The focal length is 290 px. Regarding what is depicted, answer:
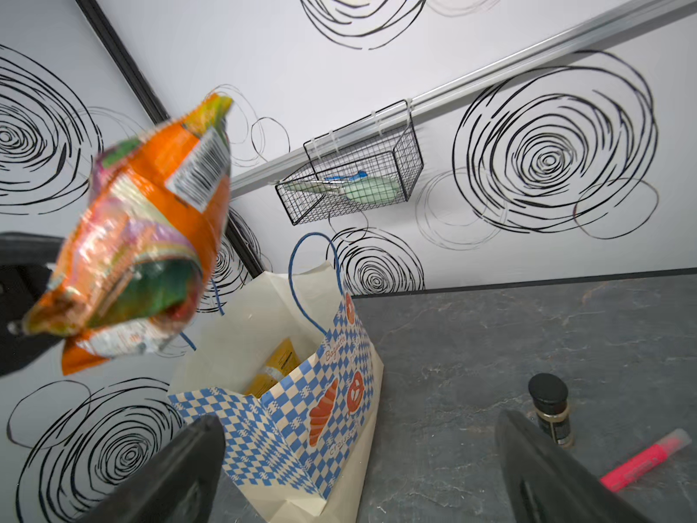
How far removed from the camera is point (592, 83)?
45.5 cm

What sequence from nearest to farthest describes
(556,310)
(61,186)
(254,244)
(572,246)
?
(556,310) → (572,246) → (61,186) → (254,244)

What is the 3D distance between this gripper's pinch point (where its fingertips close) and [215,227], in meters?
0.110

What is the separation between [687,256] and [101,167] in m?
0.833

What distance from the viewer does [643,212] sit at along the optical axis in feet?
1.686

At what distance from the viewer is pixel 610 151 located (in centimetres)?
49.0

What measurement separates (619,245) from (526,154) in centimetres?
25.5

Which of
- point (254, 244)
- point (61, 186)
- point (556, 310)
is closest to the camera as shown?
point (556, 310)

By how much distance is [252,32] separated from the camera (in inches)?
25.08

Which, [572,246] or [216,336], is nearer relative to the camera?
[216,336]

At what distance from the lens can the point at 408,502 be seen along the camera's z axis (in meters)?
0.409

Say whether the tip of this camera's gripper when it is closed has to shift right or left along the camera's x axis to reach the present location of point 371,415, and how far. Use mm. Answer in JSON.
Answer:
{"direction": "right", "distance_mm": 36}

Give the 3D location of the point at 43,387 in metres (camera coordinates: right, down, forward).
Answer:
(-0.618, 0.238, 0.615)

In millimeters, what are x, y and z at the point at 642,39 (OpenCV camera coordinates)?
(429, -303, 407)

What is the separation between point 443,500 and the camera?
39.3 centimetres

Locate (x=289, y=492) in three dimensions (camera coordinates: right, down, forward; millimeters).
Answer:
(-79, 293, 401)

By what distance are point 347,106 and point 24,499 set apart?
3.148 feet

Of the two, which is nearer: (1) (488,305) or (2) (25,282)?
(2) (25,282)

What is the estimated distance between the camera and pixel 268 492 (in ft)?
1.361

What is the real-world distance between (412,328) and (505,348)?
0.669 ft

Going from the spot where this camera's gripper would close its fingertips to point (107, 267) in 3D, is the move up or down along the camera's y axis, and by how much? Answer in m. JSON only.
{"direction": "up", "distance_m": 0.047}

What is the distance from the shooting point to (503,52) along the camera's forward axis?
475mm

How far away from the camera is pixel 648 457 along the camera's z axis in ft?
1.086

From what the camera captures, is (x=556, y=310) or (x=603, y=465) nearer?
(x=603, y=465)

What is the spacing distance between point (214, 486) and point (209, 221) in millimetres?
102

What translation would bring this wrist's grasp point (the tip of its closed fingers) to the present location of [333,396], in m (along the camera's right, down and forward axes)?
(-0.021, 0.107, 0.270)

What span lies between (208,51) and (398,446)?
891 mm
